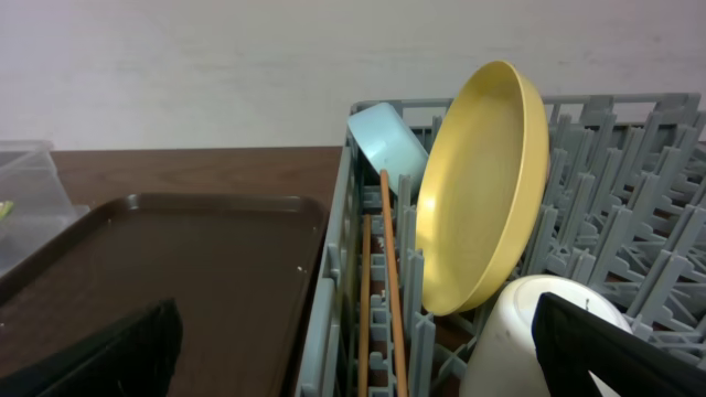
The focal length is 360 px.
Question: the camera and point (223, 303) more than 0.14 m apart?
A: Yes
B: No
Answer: A

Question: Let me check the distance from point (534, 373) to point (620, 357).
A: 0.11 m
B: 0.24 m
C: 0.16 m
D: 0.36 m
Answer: A

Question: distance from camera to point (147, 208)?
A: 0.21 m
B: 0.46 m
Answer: B

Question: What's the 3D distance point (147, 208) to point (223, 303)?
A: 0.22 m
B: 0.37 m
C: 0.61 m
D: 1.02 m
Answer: A

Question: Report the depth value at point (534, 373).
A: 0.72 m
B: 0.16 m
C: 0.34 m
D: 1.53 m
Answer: B

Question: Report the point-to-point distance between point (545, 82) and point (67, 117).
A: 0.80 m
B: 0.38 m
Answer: A

